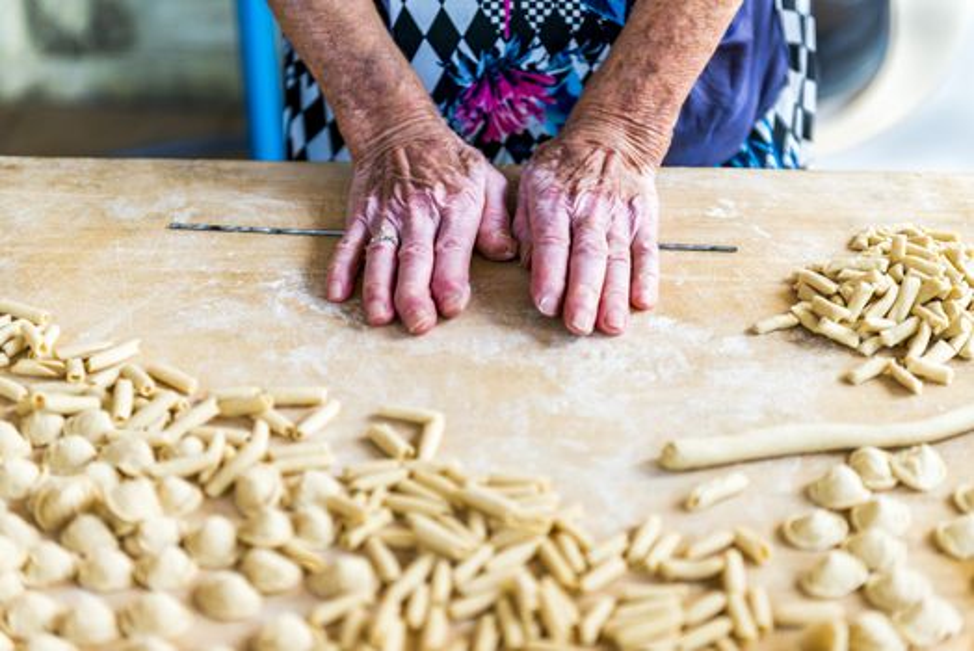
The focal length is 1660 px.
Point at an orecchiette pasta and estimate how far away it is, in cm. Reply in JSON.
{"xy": [155, 616], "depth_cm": 86.8}
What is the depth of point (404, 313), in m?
1.091
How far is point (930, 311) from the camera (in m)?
1.082
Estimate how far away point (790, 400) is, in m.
1.027
